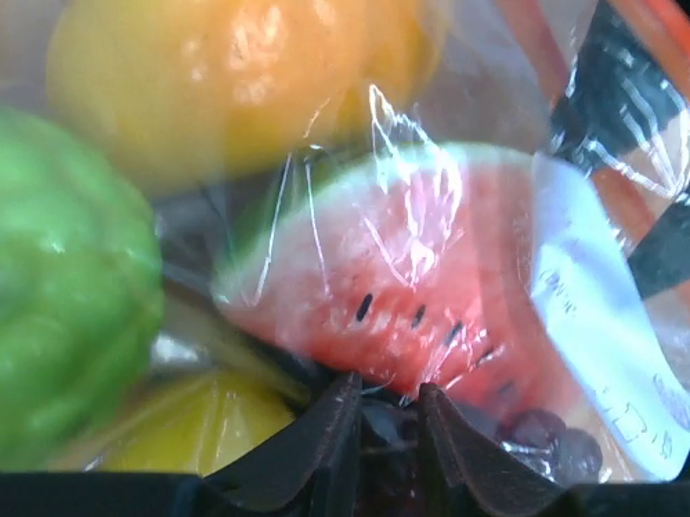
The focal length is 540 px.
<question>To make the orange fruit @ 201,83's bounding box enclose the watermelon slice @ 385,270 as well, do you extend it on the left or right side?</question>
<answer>right</answer>
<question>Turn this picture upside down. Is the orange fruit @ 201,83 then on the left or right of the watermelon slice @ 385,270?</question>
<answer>right</answer>
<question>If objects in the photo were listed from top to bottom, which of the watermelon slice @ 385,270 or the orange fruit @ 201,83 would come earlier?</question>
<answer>the orange fruit</answer>
